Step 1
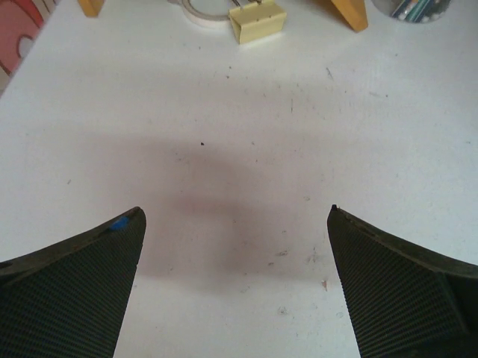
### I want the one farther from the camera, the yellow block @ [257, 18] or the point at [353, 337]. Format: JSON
{"answer": "yellow block @ [257, 18]"}

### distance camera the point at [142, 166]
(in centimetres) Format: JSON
{"answer_cm": 24.1}

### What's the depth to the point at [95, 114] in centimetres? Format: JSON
{"answer_cm": 26.3}

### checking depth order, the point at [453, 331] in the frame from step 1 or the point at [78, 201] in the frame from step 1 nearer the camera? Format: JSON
{"answer": "point at [453, 331] in the frame from step 1"}

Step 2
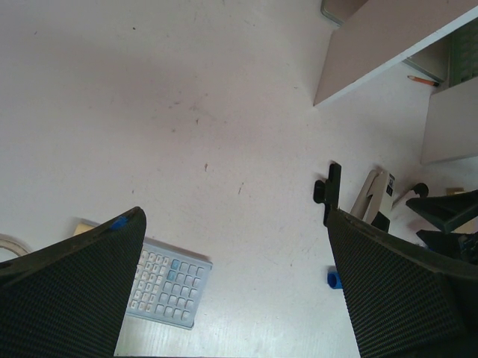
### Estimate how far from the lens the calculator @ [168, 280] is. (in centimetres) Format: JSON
{"answer_cm": 34.4}

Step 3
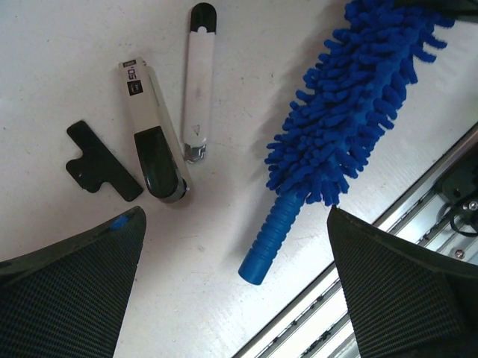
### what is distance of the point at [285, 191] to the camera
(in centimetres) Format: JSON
{"answer_cm": 26.1}

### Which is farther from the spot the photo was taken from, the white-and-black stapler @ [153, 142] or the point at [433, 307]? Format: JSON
{"answer": "white-and-black stapler @ [153, 142]"}

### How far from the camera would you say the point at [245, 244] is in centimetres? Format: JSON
{"answer_cm": 30.3}

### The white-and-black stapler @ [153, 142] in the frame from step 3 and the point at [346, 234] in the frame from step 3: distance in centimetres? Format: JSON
{"answer_cm": 18.7}

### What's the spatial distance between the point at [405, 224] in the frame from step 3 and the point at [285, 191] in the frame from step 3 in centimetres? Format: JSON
{"answer_cm": 14.5}

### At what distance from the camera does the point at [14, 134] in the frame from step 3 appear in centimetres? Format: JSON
{"answer_cm": 31.0}

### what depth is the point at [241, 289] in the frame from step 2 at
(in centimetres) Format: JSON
{"answer_cm": 38.6}

